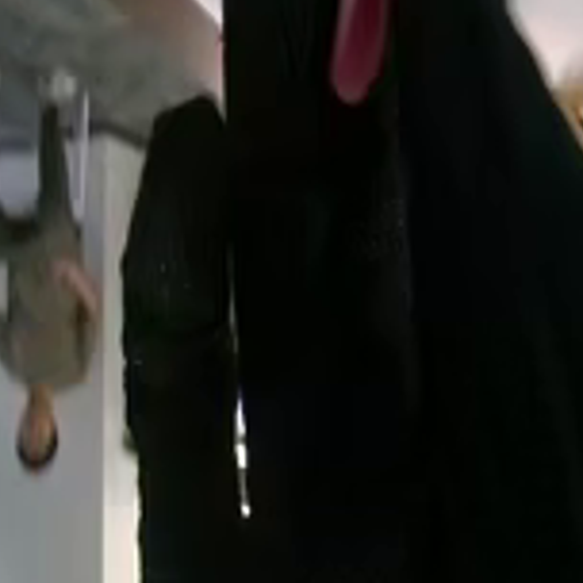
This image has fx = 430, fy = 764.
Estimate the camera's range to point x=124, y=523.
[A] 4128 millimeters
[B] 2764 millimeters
[B] 2764 millimeters
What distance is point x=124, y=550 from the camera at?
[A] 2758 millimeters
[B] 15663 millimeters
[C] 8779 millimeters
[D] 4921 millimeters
[A] 2758 millimeters
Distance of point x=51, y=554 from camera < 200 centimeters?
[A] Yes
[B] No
[B] No
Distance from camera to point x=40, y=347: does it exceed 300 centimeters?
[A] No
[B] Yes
[A] No
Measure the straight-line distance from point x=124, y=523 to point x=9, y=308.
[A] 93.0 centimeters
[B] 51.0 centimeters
[A] 93.0 centimeters
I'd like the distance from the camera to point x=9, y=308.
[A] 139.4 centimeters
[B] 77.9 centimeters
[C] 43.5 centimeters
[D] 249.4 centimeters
[D] 249.4 centimeters
